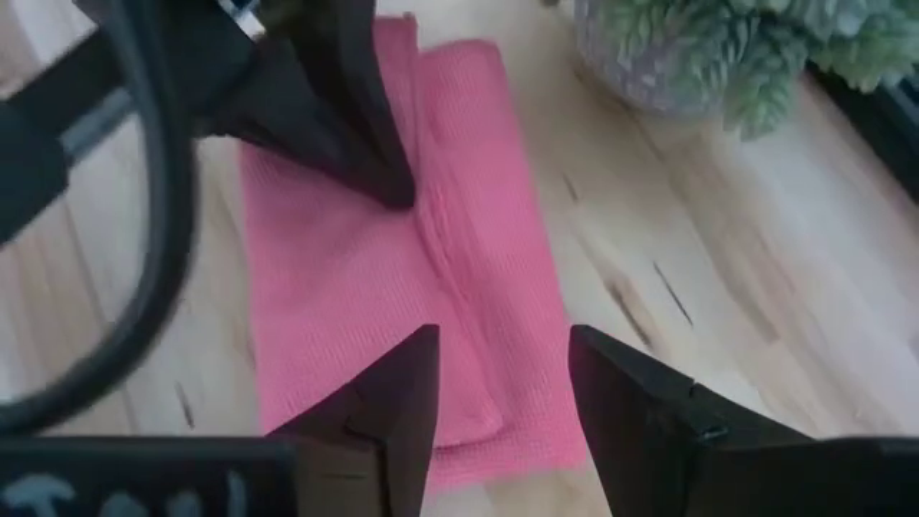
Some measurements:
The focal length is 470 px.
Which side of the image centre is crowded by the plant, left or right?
Right.
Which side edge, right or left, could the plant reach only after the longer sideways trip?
Left.
